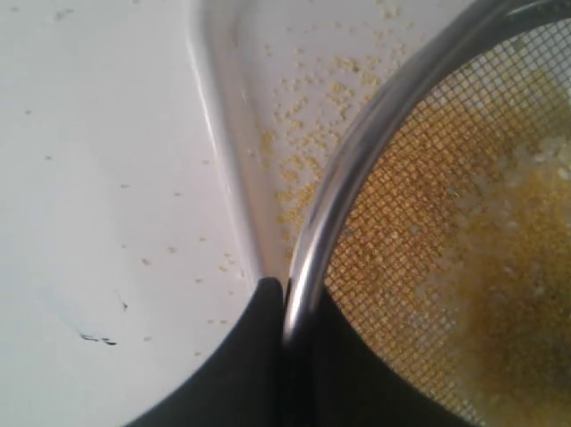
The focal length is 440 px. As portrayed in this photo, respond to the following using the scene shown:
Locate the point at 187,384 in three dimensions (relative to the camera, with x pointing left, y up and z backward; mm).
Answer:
(16, -27, -72)

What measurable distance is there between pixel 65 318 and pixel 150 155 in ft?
0.236

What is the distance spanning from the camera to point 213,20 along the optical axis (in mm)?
172

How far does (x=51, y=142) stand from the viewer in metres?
0.168

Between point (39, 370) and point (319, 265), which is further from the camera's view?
point (39, 370)

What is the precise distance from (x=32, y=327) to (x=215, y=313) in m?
0.070

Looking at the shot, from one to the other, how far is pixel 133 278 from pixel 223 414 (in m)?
0.129

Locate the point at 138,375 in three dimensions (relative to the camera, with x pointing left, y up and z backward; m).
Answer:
(0.060, -0.066, -0.185)

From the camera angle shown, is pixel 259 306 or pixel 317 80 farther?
pixel 317 80

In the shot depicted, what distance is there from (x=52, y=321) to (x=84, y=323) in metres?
0.012

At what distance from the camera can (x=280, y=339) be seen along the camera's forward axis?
0.295 ft

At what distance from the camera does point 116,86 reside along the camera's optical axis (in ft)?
0.558

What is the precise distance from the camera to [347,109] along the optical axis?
0.614 feet

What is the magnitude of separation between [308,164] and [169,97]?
63 mm

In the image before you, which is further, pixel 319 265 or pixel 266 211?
pixel 266 211

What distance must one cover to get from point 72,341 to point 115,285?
0.090 ft

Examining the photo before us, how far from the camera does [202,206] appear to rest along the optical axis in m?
0.182

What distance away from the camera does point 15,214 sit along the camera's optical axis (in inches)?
6.63

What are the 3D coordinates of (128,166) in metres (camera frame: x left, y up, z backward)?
(0.062, 0.019, -0.174)

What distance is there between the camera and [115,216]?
0.176 metres

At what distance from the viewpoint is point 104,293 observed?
17.8 centimetres
